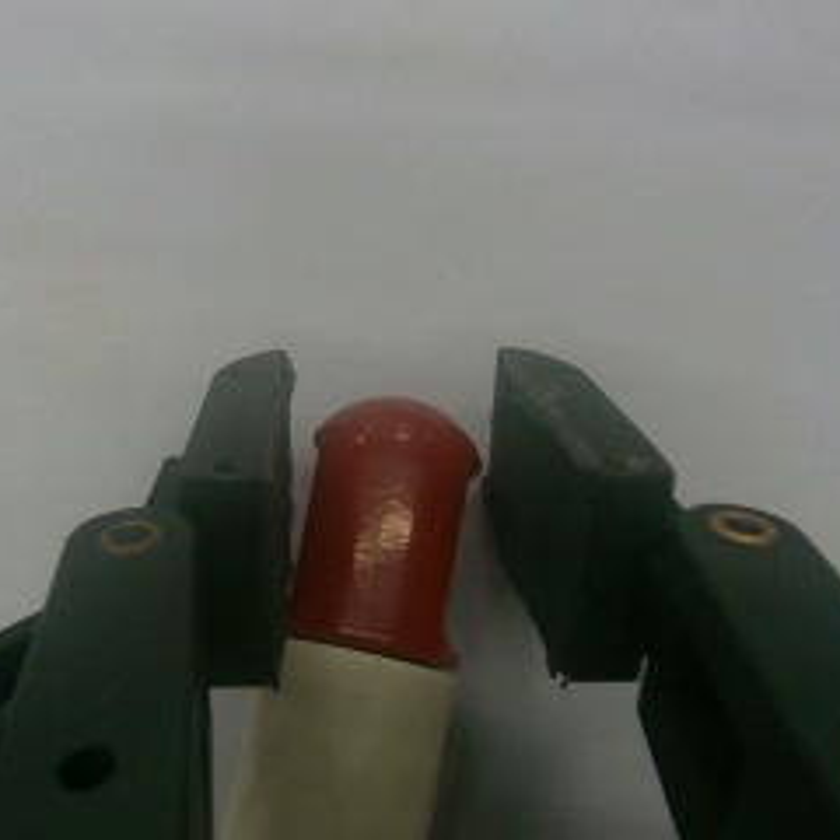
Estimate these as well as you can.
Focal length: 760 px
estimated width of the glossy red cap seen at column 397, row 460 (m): 0.018
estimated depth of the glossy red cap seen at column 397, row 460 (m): 0.088
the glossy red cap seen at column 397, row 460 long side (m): 0.029
